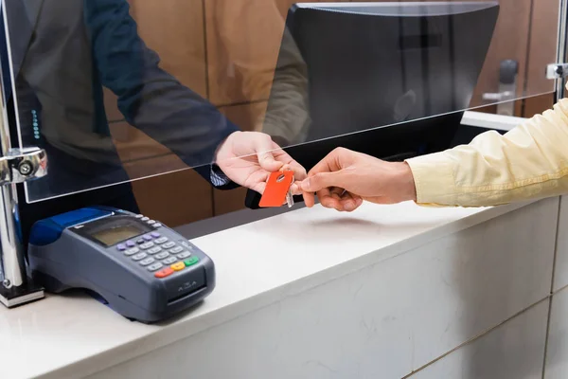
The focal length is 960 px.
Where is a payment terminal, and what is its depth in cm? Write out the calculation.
Pixel: (121, 261)
Opposite edges: (30, 239), (214, 286)
Size in pixels = √((214 − 30)² + (286 − 239)²) = 190 px
Actual size ≈ 19.5 cm
Distance = focal length × actual size / size in pixels = 960 × 19.5 / 190 = 98.5 cm
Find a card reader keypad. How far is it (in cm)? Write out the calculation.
Pixel: (158, 252)
Opposite edges: (117, 244), (195, 263)
Size in pixels = √((195 − 117)² + (263 − 244)²) = 80 px
Actual size ≈ 8.2 cm
Distance = focal length × actual size / size in pixels = 960 × 8.2 / 80 = 98.4 cm
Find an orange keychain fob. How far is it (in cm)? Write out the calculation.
Pixel: (276, 189)
Opposite edges: (265, 207), (289, 170)
Size in pixels = √((289 − 265)² + (207 − 170)²) = 44 px
Actual size ≈ 5.5 cm
Distance = focal length × actual size / size in pixels = 960 × 5.5 / 44 = 120.0 cm
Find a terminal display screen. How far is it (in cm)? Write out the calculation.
Pixel: (116, 234)
Opposite edges: (93, 237), (144, 230)
Size in pixels = √((144 − 93)² + (237 − 230)²) = 51 px
Actual size ≈ 5.4 cm
Distance = focal length × actual size / size in pixels = 960 × 5.4 / 51 = 101.6 cm
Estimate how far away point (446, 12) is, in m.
1.323
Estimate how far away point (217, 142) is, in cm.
112.5
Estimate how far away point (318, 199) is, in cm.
129.2
